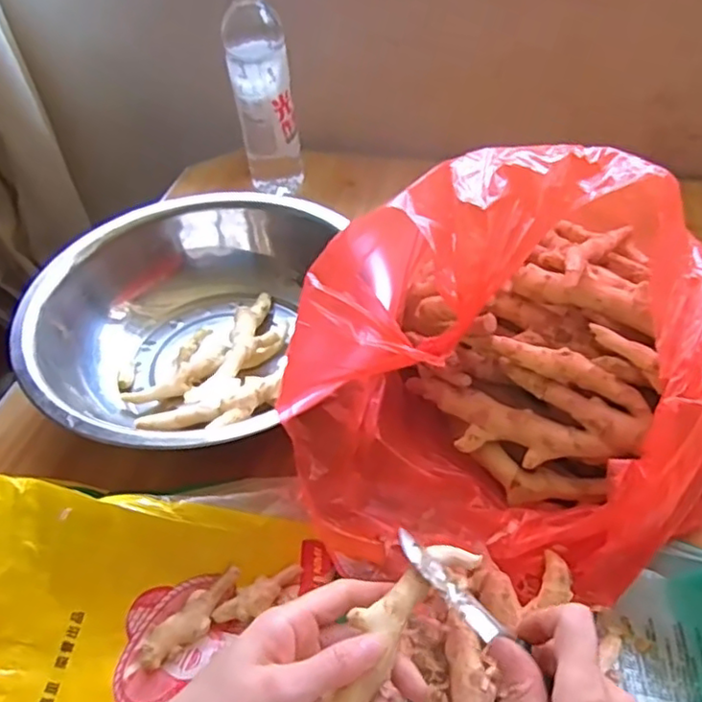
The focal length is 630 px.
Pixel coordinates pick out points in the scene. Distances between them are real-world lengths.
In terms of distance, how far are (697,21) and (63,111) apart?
2.513 feet

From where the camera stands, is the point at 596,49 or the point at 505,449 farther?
the point at 596,49

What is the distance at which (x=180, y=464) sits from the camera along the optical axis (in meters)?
0.505

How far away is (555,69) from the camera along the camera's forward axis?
0.746 meters

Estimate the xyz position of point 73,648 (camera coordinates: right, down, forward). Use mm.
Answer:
(-179, 194, 393)

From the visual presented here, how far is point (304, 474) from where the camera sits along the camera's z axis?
428mm

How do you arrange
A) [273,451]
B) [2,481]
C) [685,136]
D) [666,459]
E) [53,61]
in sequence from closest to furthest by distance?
1. [666,459]
2. [2,481]
3. [273,451]
4. [685,136]
5. [53,61]

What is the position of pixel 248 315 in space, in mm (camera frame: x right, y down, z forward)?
(-96, -30, 604)

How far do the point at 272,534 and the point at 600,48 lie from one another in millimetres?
629

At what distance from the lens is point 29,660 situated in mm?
388

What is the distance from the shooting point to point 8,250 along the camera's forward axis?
0.977m

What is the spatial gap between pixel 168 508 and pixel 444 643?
0.199 m

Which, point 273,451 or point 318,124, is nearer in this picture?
point 273,451

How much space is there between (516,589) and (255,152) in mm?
562

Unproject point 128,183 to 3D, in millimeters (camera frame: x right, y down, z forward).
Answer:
(-319, -233, 940)

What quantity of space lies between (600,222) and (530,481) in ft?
0.804

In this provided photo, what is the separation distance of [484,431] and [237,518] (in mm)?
187

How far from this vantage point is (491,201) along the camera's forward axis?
38.4 centimetres

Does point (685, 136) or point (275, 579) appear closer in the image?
point (275, 579)

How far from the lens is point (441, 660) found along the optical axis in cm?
37.7

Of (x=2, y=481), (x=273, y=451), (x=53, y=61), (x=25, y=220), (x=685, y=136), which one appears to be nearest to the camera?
(x=2, y=481)

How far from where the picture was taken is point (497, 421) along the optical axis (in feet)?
1.485

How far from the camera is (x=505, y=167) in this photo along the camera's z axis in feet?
1.303
